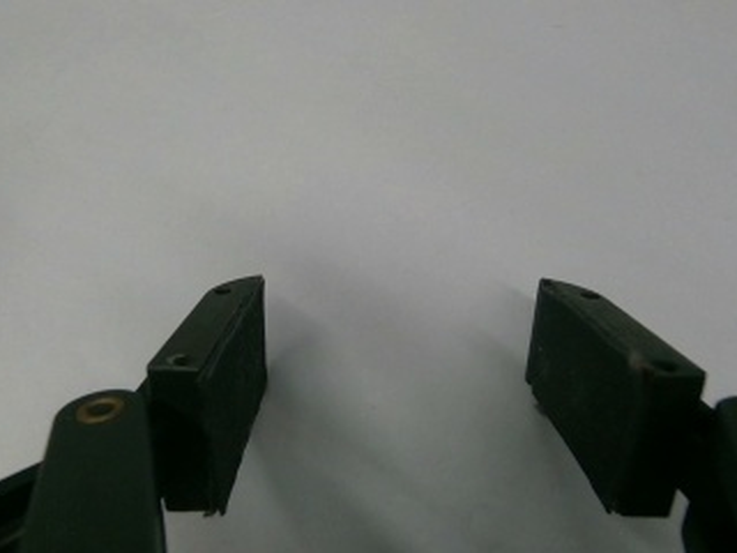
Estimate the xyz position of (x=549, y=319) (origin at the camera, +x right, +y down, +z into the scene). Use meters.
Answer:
(0.030, 0.007, 0.086)

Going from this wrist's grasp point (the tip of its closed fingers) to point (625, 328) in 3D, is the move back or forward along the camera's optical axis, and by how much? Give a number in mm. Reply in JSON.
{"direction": "back", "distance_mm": 40}

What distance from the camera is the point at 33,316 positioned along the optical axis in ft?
0.366

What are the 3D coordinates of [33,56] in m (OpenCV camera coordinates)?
(-0.110, -0.072, 0.158)

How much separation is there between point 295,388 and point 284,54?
0.113 m

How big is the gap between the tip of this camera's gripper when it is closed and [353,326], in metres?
0.009

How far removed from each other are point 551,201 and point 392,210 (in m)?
0.042

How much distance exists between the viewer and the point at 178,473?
63 mm

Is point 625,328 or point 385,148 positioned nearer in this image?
point 625,328

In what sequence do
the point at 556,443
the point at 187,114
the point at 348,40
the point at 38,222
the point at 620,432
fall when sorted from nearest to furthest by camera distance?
the point at 620,432
the point at 556,443
the point at 38,222
the point at 187,114
the point at 348,40

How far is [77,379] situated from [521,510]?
94mm

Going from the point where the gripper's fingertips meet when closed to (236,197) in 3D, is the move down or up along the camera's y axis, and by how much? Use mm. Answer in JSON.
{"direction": "up", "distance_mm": 27}

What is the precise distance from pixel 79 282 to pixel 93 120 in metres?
0.056

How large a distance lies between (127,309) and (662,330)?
0.402 feet

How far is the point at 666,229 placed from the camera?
131mm

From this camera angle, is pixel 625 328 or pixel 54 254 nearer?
pixel 625 328

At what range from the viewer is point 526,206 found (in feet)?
0.436

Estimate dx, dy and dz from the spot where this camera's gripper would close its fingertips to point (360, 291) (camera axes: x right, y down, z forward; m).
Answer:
(-0.006, -0.003, 0.005)

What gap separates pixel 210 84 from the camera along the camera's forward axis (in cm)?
15.4

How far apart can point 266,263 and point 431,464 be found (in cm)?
5.9

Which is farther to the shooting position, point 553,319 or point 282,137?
point 282,137

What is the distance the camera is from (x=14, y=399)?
10.2 centimetres

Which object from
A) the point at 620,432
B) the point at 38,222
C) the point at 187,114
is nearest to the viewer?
the point at 620,432

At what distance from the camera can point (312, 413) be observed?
0.338 feet

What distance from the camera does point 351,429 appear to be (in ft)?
0.333

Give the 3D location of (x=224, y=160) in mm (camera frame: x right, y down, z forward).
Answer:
(-40, -32, 138)

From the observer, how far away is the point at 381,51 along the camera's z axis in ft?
0.539
